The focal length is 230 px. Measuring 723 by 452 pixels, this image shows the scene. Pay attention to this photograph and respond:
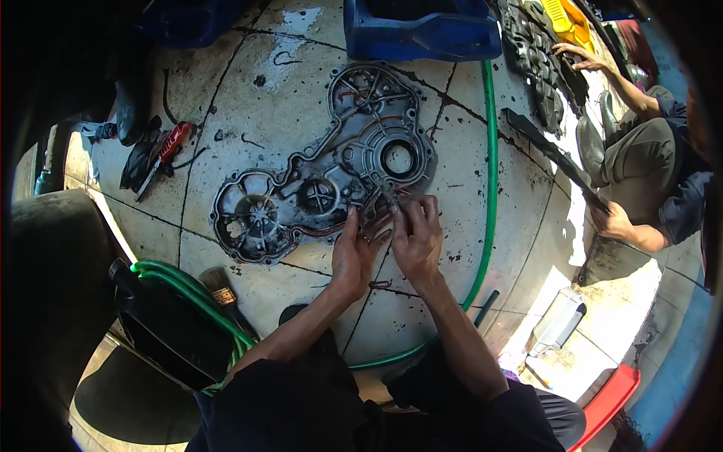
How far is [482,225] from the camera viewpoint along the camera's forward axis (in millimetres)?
460

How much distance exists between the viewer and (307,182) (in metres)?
0.352

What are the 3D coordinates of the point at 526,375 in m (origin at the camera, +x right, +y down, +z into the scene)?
(0.727, 0.639, 0.715)

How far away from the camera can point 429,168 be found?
0.394m

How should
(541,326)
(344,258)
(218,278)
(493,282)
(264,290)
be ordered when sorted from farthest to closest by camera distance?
(541,326) > (493,282) > (264,290) > (218,278) > (344,258)

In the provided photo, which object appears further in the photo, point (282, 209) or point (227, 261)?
point (227, 261)

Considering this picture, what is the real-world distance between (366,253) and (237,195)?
0.231 metres

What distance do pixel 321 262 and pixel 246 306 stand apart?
18.6 centimetres

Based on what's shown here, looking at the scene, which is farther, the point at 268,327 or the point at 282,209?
the point at 268,327

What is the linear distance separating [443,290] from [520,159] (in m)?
0.372

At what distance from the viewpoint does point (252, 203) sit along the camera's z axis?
1.106ft

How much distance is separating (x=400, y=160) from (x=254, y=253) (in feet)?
0.961

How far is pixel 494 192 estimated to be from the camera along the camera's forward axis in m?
0.423

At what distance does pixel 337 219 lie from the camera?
366 mm

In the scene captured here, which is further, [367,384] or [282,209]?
[367,384]

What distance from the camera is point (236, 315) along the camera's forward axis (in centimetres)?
41.2

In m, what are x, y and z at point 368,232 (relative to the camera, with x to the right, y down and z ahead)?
(0.003, -0.005, 0.395)

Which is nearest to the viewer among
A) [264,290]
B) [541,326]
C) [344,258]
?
[344,258]

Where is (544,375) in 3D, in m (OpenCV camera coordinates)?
(0.720, 0.564, 0.589)

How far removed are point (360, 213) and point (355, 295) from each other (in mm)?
126

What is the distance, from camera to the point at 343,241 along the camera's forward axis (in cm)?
32.8

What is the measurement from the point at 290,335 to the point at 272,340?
3.1cm

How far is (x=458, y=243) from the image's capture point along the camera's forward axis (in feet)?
1.510
